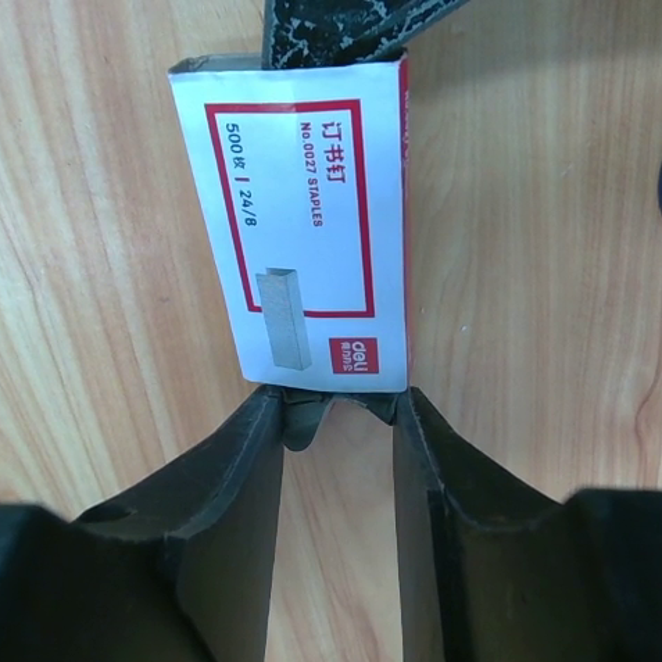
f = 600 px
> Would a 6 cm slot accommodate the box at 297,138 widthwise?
yes
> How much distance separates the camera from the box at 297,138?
9.9 cm
